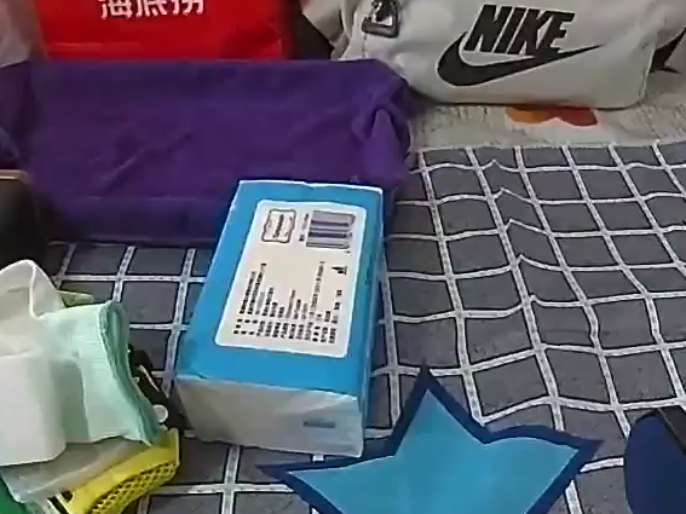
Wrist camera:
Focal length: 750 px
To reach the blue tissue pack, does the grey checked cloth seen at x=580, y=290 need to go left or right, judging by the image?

Left.

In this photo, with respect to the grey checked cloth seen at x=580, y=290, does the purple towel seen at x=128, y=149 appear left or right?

Left.

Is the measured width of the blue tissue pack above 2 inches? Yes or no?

Yes.

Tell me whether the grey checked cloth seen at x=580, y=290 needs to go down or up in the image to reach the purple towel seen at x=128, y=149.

Up.

